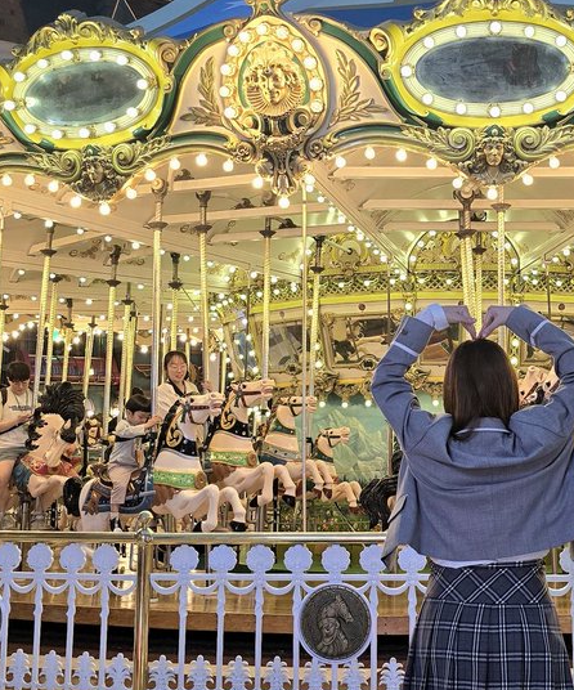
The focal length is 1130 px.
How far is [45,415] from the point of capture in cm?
953

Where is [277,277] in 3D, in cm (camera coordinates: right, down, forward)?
(-10, -84, 1390)

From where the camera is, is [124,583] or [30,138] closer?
[124,583]

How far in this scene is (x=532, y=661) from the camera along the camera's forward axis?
256 centimetres

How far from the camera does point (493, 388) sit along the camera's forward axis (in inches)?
104

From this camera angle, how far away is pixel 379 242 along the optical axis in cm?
1136

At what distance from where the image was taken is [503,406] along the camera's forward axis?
8.71 feet

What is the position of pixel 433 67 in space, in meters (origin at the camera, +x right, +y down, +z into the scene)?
(0.95, -1.82, 7.24)

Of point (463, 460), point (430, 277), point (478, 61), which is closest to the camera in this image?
point (463, 460)

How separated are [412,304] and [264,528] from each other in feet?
10.1

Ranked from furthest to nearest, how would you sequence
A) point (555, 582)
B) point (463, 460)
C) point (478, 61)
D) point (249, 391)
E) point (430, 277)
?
point (430, 277)
point (249, 391)
point (478, 61)
point (555, 582)
point (463, 460)

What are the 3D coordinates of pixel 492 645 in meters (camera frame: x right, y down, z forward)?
(0.47, 0.68, 2.57)

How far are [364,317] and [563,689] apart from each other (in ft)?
30.9

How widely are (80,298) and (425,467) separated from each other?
49.1 ft

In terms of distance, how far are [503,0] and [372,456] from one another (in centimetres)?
635

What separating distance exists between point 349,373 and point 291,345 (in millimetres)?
1301

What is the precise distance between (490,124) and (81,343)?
22.0 meters

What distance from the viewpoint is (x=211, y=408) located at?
8.09m

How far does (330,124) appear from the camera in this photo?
7518 mm

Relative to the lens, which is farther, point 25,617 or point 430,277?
point 430,277

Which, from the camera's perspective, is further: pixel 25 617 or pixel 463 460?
pixel 25 617

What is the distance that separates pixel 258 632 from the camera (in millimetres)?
4992

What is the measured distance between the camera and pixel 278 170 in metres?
7.70
